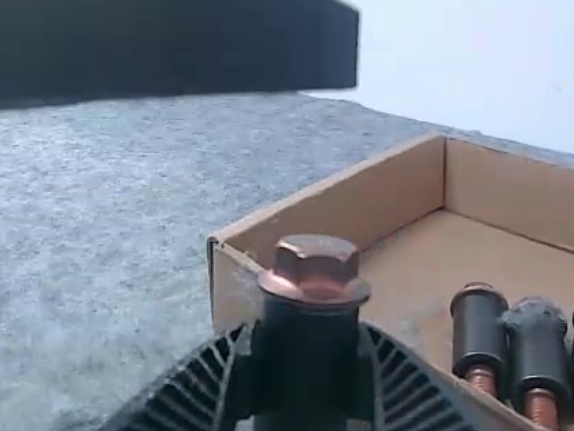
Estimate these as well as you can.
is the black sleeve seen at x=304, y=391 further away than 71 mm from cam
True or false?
true
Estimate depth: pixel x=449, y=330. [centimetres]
It's 22.1 cm away.
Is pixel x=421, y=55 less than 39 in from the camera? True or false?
true
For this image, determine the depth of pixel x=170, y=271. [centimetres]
The depth is 26.0 cm.
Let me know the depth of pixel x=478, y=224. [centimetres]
The camera is 29.3 cm from pixel x=478, y=224.
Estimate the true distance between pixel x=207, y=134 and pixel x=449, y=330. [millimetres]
Roughly 240 mm in a straight line.
